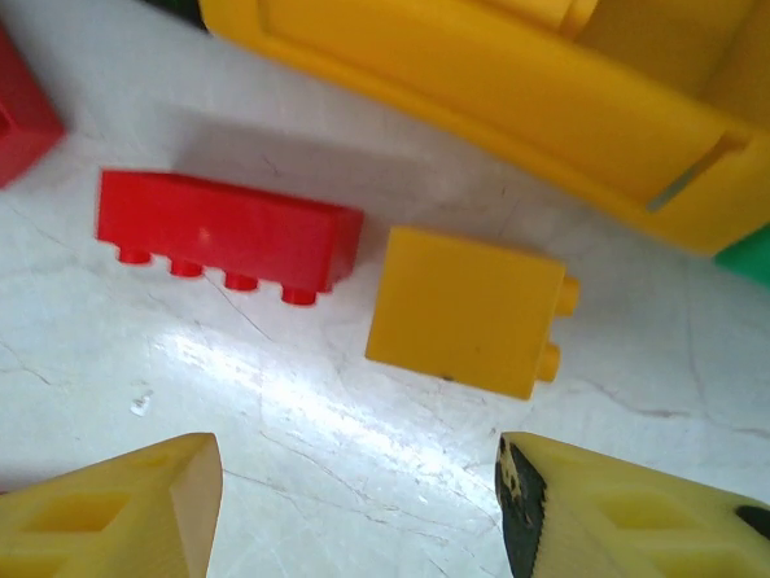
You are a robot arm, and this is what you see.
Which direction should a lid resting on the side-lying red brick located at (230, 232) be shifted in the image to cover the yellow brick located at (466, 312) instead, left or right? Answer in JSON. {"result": "right"}
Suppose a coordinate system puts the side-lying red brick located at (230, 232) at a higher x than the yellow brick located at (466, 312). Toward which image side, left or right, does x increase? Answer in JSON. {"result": "left"}
